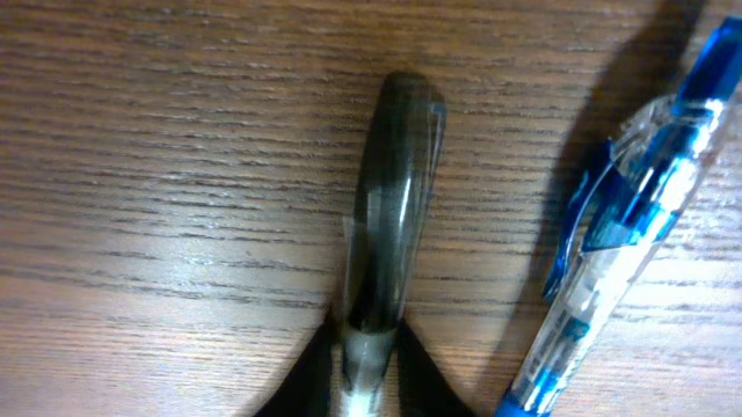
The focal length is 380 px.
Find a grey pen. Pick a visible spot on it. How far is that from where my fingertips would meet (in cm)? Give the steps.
Where the fingertips would meet: at (368, 342), depth: about 9.5 cm
Grey pen: at (406, 132), depth: about 6.4 cm
Forward = object depth - fingertip depth = 6.4 - 9.5 = -3.1 cm
Right of the fingertips: about 0.7 cm
Down from the fingertips: about -4.7 cm
Distance = sqrt(forward^2 + right^2 + down^2) = sqrt((-3.1)^2 + 0.7^2 + (-4.7)^2) = 5.7 cm
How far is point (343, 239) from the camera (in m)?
0.081
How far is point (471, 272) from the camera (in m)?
0.084
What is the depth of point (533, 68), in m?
0.061
